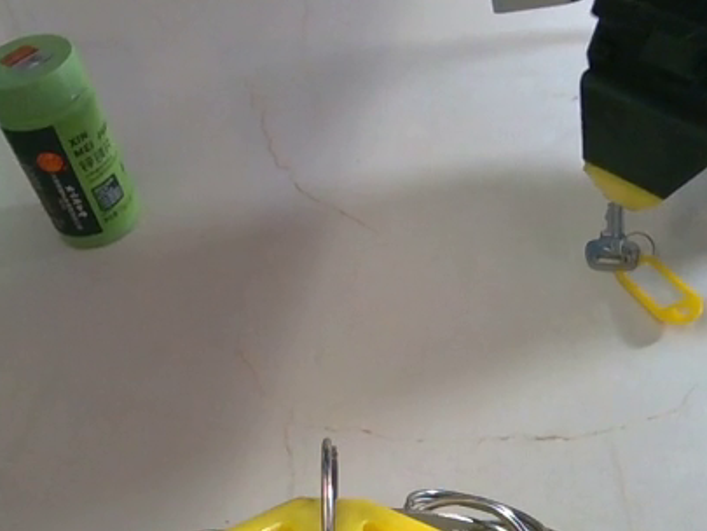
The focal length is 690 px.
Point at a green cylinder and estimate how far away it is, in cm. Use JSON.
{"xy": [34, 82], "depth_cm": 31.9}
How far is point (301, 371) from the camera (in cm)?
32.1
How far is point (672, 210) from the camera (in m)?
0.363
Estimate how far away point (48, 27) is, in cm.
59.3
